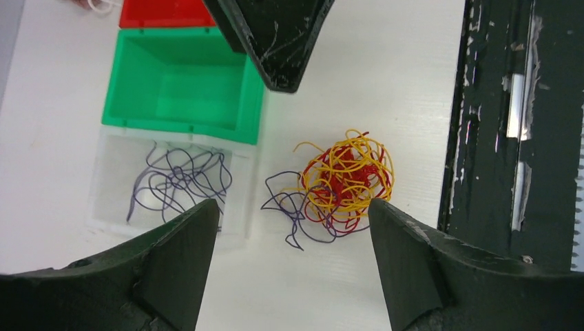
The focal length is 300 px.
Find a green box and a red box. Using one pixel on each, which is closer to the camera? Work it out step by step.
Green box: at (187, 85), depth ≈ 41.8 cm
Red box: at (144, 13), depth ≈ 35.5 cm
Depths: 35.5 < 41.8
Closer to the camera: red box
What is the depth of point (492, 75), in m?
0.328
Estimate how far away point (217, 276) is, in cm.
38.1
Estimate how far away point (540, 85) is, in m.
0.314
